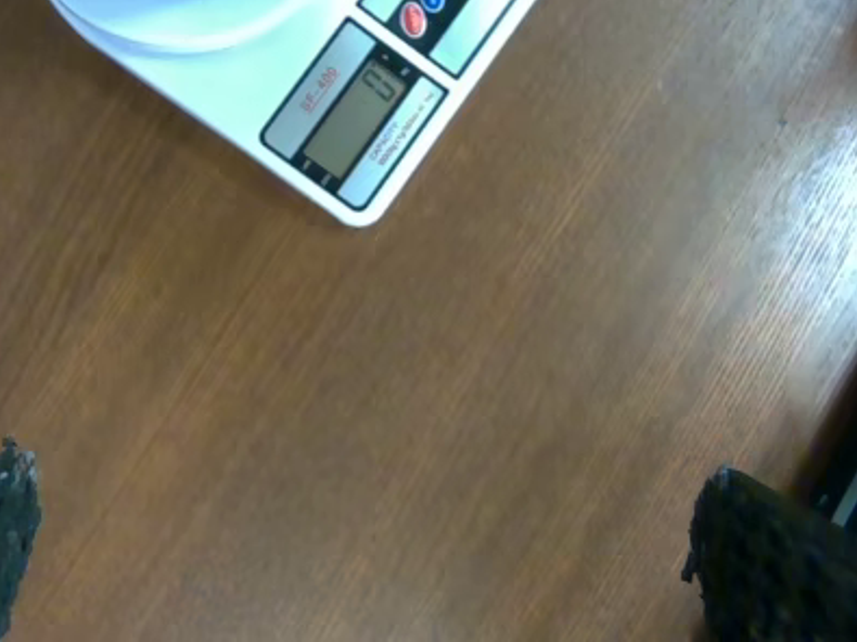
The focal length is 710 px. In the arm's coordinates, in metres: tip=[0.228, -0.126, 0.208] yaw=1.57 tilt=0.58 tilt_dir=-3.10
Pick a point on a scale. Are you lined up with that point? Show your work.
Scale: at (324, 55)
Spot straight below the gripper: (387, 388)
Offset right in the picture ≈ -0.028 m
Offset up in the picture ≈ 0.144 m
Picture right, in the arm's axes = (cos(yaw), sin(yaw)) = (cos(1.57), sin(1.57)) = (0.001, 1.000)
Picture up, in the arm's axes = (-sin(yaw), cos(yaw)) = (-1.000, 0.001)
Move = offset right × picture right + offset up × picture up = -0.028 × (0.001, 1.000) + 0.144 × (-1.000, 0.001) = (-0.144, -0.028) m
Goal = tip + move = (0.228, -0.126) + (-0.144, -0.028) = (0.084, -0.154) m
Distance to move = √((-0.144)² + (-0.028)²) = 0.147 m
Lined up (within 0.02 m)? 0.147 ≥ 0.02, so no
